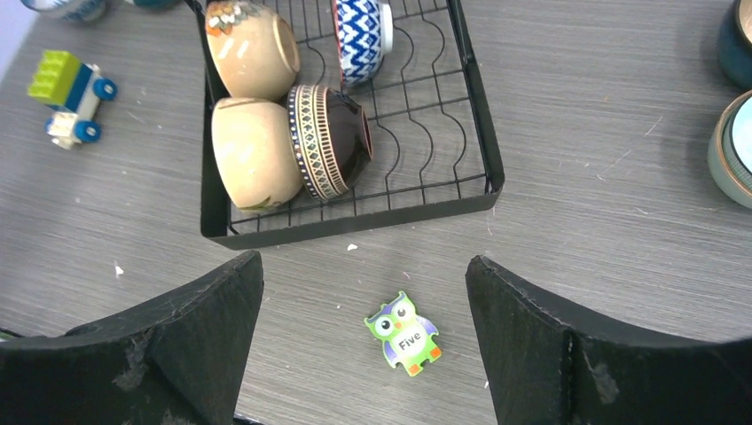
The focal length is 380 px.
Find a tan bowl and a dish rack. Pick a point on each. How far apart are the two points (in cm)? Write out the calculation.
Tan bowl: pixel (259, 172), depth ≈ 33.4 cm
Dish rack: pixel (432, 177), depth ≈ 40.9 cm
Difference across the image ≈ 16.2 cm
Depth difference = 40.9 − 33.4 = 7.5 cm
Total distance = √(difference across the image² + depth difference²) = √(16.2² + 7.5²) = 17.9 cm
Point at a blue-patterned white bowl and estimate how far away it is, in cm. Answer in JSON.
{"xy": [364, 24], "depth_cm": 36.1}
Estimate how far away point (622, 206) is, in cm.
37.5
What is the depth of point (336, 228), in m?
0.37
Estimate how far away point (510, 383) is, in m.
0.10
